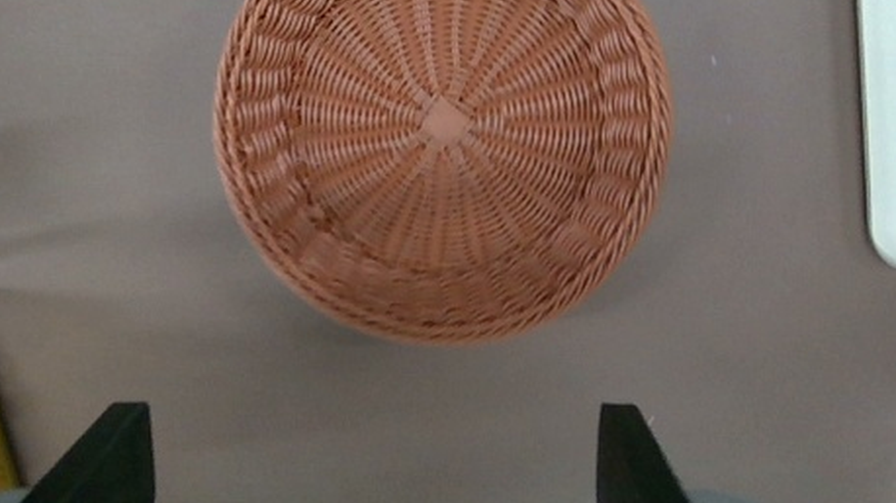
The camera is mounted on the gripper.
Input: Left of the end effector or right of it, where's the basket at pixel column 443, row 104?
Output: Right.
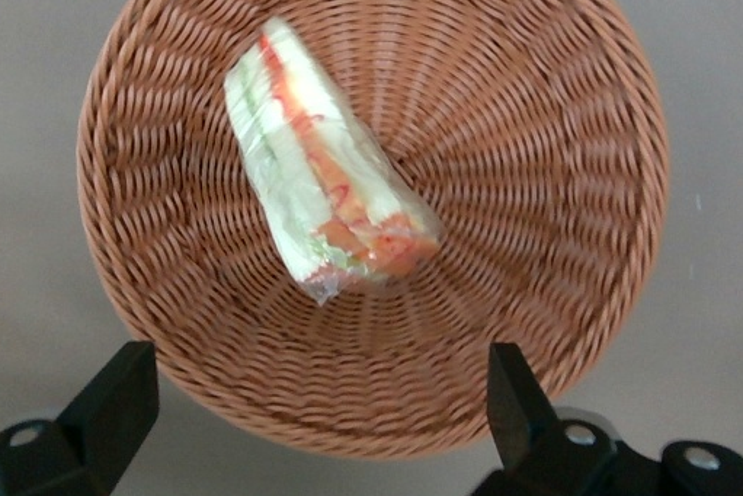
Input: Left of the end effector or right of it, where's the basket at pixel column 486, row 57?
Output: Right.
